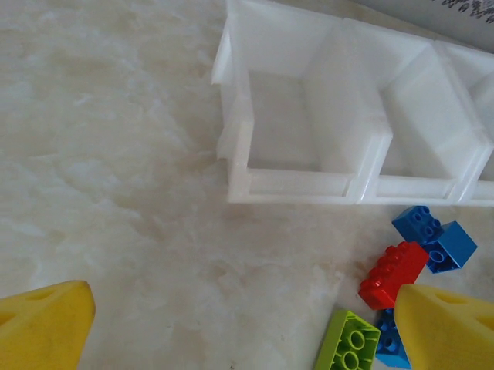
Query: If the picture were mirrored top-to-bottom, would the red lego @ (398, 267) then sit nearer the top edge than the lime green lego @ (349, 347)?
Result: no
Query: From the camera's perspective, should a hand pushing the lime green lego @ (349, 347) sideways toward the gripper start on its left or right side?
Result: right
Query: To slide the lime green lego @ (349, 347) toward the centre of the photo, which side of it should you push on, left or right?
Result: right
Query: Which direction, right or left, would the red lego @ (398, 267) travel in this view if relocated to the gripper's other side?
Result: left
